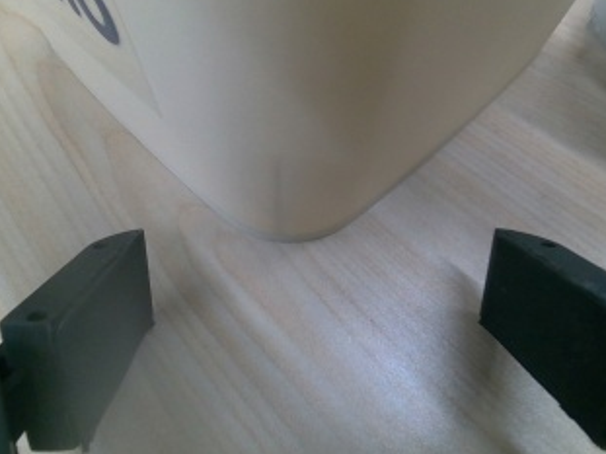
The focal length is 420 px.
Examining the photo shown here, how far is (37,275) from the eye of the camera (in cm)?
10.3

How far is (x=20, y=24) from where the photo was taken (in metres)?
0.149

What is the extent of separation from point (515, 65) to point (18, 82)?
154 millimetres

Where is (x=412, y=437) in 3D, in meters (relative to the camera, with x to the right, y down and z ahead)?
(0.023, 0.044, 0.090)

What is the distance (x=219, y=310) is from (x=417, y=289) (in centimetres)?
4.9

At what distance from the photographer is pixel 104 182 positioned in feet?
0.383

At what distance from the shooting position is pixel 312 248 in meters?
0.109

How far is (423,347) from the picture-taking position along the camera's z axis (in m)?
0.099

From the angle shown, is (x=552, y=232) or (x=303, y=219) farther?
(x=552, y=232)

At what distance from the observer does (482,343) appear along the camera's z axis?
0.101m

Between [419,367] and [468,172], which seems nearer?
[419,367]

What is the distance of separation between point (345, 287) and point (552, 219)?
0.061 m

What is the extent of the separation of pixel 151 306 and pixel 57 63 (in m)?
0.098

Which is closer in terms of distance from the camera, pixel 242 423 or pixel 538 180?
pixel 242 423

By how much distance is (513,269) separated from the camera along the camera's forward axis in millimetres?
82

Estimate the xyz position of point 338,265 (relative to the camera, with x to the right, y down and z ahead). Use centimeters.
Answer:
(0.9, 1.0, 10.7)

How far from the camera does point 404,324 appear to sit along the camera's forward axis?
4.00 inches
